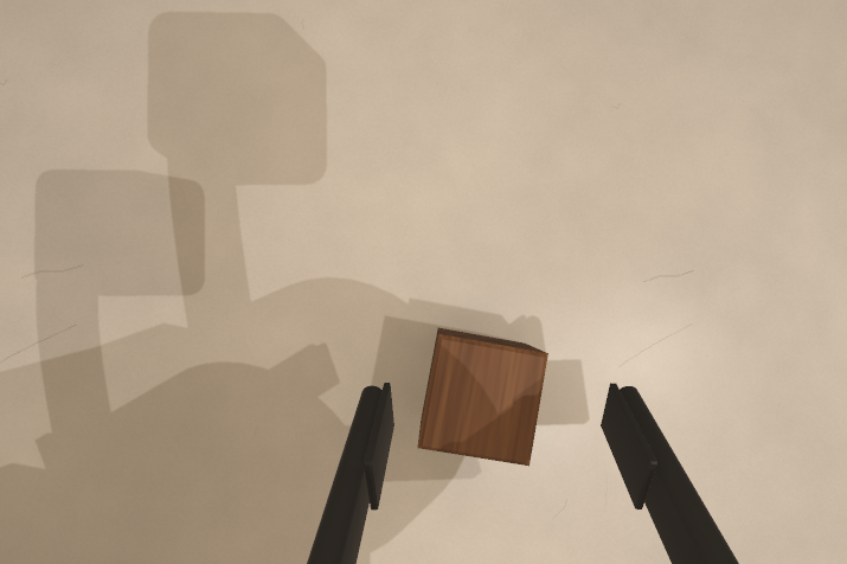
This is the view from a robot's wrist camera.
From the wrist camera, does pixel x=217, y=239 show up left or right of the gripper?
With the gripper as reference, pixel x=217, y=239 sits to the left.

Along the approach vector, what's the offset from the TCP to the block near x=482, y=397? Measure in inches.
Ignoring sideways offset, the block near x=482, y=397 is ahead of the fingertips along the gripper's pointing direction by 0.3 in.

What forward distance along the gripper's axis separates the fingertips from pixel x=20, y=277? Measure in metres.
The forward offset of pixel x=20, y=277 from the gripper's fingertips along the tool axis is 0.043 m.

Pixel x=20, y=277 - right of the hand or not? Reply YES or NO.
NO

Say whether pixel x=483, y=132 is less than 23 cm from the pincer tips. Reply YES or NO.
YES

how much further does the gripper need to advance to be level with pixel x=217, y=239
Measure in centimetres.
In the gripper's forward direction, the gap from the tips to pixel x=217, y=239 measures 5.3 cm.

